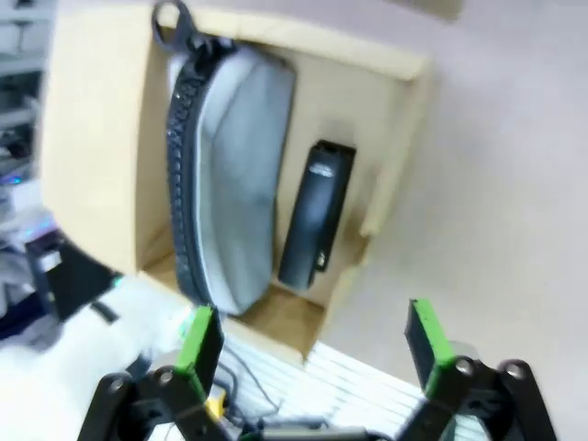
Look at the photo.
**Is the pouch at x=231, y=207 at less than 400 millimetres from the camera? Yes or no?**
yes

**Camera distance of the stapler at x=314, y=216?**
237 millimetres, roughly.

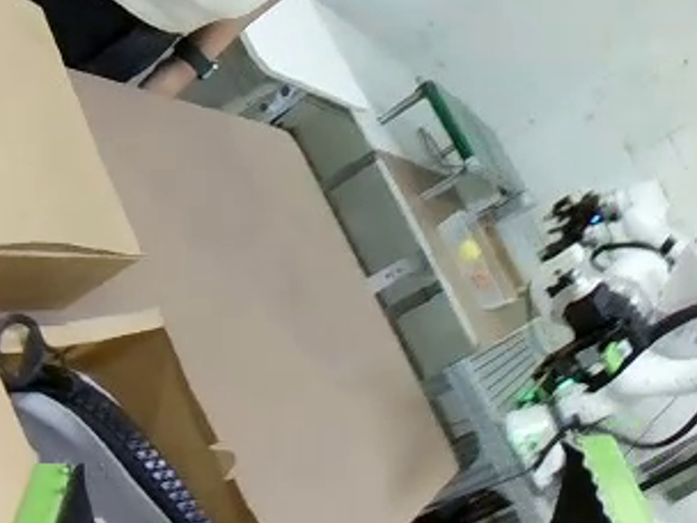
**Is the spot at x=473, y=67 at less than 7000 millimetres from the camera? Yes or no?**
yes

**Camera distance of the spot at x=393, y=455?**
1066 millimetres, roughly.

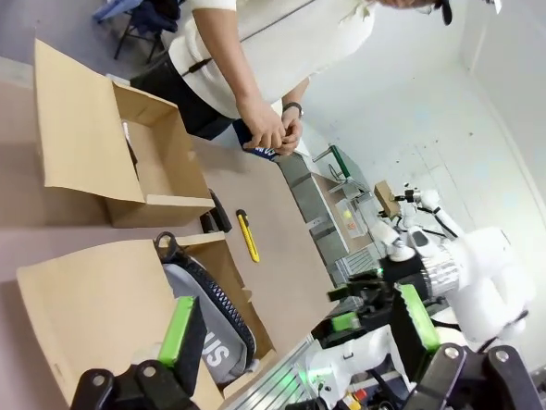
**Is the spot at x=512, y=11 at less than 1000 millimetres from the camera? Yes or no?**
no

**Camera distance of the knife at x=248, y=236?**
848 millimetres, roughly.

